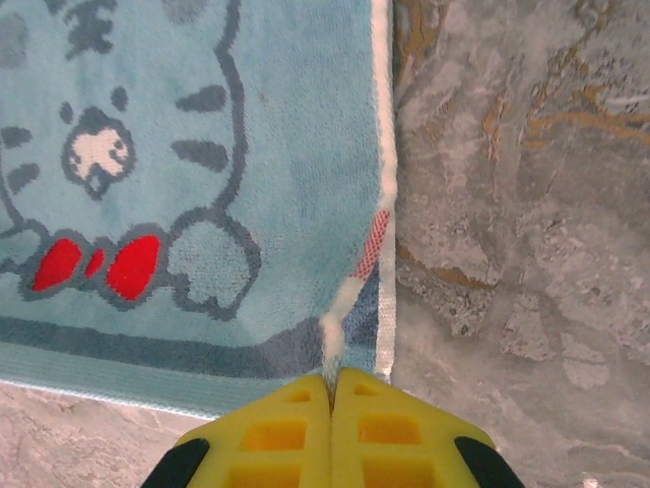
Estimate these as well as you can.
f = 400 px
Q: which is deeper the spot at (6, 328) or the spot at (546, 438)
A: spot at (6, 328)
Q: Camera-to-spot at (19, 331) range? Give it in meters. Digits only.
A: 0.162
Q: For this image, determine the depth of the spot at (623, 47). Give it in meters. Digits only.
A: 0.109
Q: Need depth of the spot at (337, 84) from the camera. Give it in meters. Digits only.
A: 0.135
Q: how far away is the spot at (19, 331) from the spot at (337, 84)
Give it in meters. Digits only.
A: 0.161
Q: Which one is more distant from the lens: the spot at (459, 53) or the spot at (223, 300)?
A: spot at (223, 300)
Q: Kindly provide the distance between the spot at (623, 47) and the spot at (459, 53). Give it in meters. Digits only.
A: 0.043
